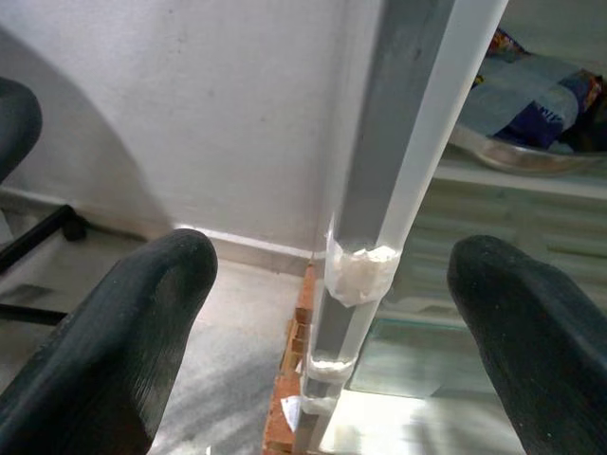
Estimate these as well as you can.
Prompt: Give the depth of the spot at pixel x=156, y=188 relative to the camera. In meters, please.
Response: The spot at pixel x=156, y=188 sits about 0.831 meters away.

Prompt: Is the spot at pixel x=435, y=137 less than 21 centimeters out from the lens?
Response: yes

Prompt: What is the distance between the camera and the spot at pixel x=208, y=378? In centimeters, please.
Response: Roughly 77.3 centimeters.

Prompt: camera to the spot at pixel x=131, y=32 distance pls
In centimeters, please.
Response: The camera is 59.6 centimeters from the spot at pixel x=131, y=32.

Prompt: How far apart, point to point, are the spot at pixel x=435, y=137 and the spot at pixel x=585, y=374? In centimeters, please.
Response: 8.8 centimeters or so.

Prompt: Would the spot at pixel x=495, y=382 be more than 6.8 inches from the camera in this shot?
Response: no

